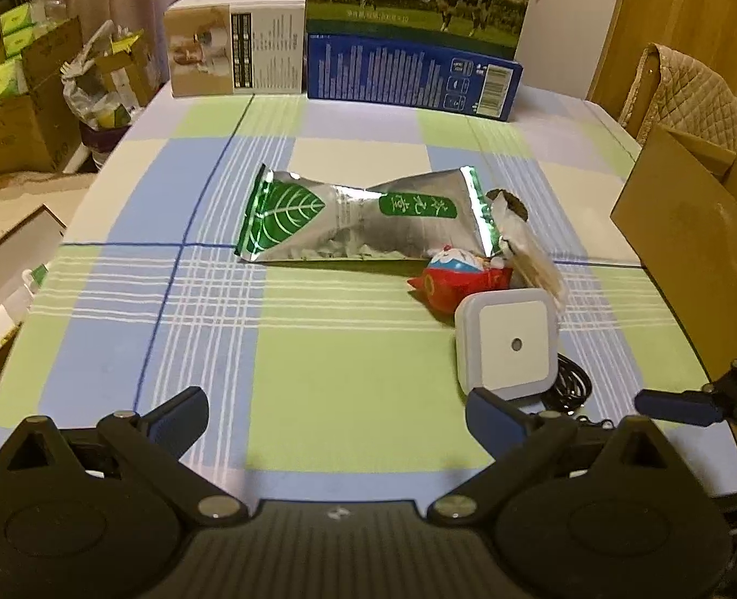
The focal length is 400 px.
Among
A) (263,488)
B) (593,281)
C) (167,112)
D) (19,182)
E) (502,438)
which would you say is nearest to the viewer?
(502,438)

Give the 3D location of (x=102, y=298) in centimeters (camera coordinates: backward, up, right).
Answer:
(-25.5, 0.0, -19.8)

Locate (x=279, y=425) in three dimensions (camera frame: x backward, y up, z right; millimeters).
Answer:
(-220, -72, -50)

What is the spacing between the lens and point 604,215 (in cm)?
40.2

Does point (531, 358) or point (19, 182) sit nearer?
point (531, 358)

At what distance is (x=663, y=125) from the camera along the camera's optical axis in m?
0.30

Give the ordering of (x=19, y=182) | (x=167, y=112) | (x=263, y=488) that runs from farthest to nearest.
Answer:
(x=19, y=182) → (x=167, y=112) → (x=263, y=488)

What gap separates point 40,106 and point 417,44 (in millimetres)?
941

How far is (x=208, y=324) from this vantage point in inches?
10.11

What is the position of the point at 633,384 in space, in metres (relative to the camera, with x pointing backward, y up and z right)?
(-0.264, -0.067, 0.210)

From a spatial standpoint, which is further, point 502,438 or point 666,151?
point 666,151

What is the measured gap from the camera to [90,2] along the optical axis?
3.151ft

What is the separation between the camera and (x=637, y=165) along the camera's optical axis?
340 millimetres

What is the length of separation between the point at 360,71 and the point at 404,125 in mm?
93

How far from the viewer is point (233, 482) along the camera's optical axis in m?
0.19

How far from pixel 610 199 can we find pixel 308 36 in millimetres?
421

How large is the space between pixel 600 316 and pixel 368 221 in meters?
0.21

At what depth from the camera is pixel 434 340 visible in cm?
27.2

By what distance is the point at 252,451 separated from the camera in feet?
0.68

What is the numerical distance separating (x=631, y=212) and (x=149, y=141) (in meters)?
0.54

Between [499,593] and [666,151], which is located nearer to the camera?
[499,593]

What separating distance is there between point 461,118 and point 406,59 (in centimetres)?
11.0

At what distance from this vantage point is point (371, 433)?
223 millimetres
